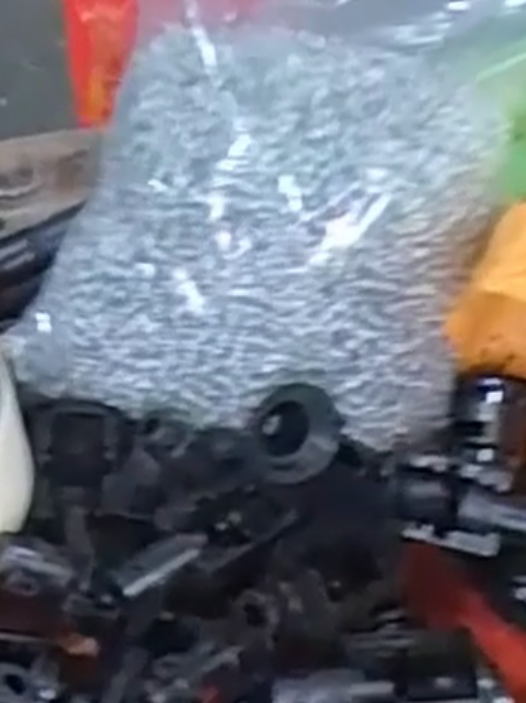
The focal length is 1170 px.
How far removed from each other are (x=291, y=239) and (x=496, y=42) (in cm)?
8.8

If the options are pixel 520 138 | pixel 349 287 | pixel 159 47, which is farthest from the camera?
pixel 520 138

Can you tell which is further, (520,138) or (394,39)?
(520,138)

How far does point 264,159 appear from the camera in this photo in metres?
0.310

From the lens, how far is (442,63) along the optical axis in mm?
332

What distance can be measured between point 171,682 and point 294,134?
0.482 ft

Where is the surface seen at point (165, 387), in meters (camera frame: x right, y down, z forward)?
(-0.028, 0.010, 0.333)

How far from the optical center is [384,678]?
0.294 meters

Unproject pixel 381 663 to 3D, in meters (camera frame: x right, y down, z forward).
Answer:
(0.030, 0.078, 0.295)

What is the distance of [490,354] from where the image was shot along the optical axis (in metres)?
0.364

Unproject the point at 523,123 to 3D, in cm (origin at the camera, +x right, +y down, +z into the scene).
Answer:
(8.6, -7.5, 38.8)

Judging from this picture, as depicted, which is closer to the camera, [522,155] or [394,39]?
[394,39]

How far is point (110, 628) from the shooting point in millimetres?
308

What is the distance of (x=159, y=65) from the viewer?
34.6 cm

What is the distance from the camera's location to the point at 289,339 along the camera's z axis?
315mm

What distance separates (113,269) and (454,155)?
0.324ft

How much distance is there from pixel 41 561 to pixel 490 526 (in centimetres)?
12.0

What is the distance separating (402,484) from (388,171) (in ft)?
0.286

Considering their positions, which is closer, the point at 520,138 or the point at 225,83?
the point at 225,83

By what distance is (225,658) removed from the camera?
303mm

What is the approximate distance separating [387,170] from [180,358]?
0.251 feet

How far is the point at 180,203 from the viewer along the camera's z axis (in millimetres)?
311

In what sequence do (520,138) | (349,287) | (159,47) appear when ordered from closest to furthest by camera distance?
(349,287)
(159,47)
(520,138)
